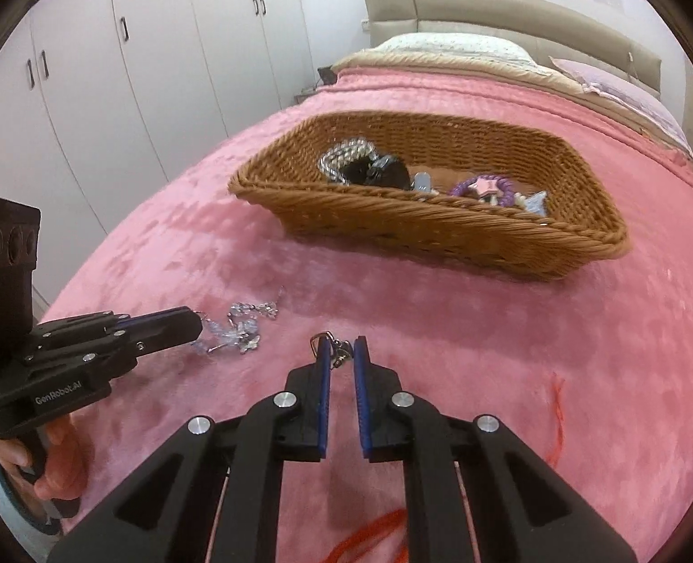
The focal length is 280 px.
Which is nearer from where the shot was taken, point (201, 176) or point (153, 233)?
point (153, 233)

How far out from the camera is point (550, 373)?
0.12m

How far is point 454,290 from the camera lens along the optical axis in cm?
16.6

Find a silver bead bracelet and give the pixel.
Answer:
[344,156]

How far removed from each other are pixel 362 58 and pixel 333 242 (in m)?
1.04

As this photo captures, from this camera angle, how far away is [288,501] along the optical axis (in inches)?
3.79

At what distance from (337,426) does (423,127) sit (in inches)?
11.06

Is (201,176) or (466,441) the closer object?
(466,441)

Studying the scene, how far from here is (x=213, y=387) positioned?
140 mm

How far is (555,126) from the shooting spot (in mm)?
423

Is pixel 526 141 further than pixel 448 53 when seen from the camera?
No

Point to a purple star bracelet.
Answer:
(483, 188)

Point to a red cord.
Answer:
[557, 419]

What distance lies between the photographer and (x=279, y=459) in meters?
0.06

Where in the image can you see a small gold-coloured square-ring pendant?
[341, 352]

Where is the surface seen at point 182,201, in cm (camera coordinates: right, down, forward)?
(-22.3, -10.9, 31.8)

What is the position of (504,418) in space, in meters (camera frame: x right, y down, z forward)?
(0.079, 0.068, 0.109)

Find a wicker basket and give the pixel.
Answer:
(433, 226)

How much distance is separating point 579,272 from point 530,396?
0.12 m

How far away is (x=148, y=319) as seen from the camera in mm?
119

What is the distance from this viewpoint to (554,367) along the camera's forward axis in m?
0.12

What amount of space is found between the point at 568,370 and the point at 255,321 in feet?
0.65
